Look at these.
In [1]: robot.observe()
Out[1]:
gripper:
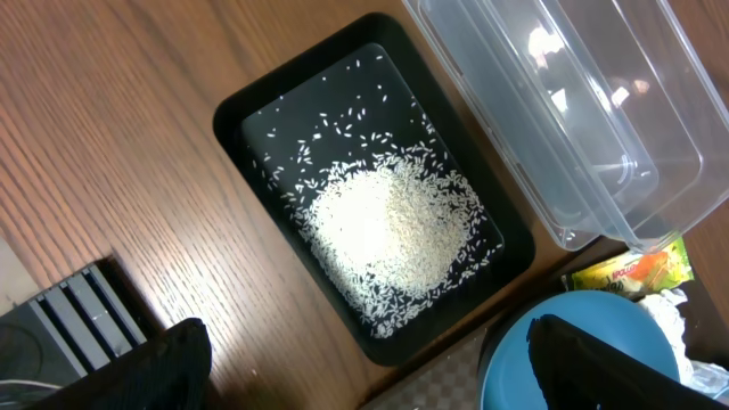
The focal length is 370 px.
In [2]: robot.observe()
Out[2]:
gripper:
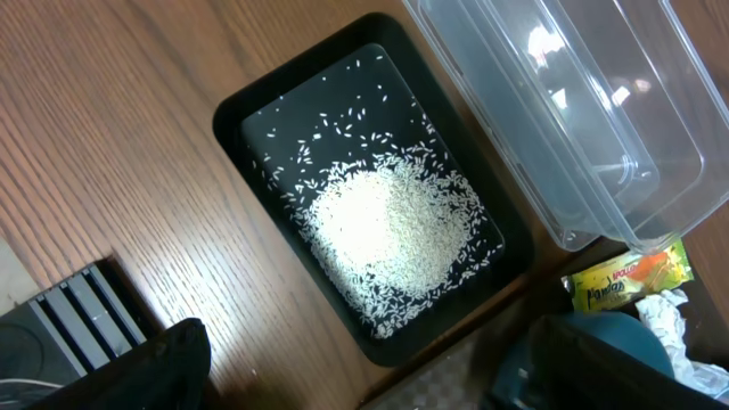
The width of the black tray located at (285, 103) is 0.200 meters.
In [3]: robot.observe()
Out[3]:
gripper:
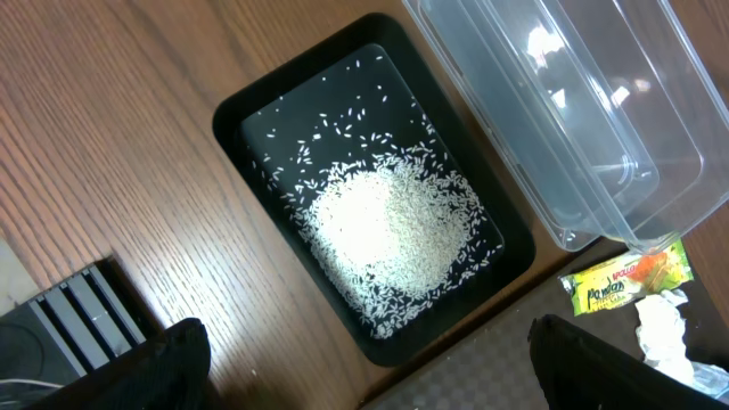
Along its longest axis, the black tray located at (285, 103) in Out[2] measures 0.291 meters.
